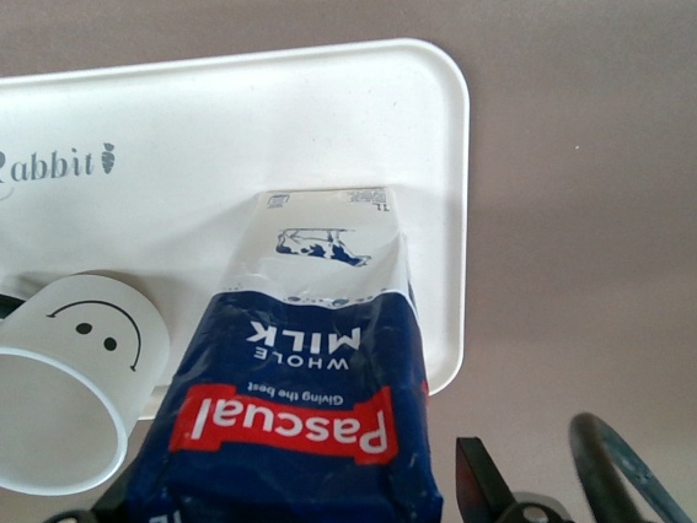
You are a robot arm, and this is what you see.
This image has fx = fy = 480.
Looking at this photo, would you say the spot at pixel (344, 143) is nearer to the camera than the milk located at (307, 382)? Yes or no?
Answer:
No
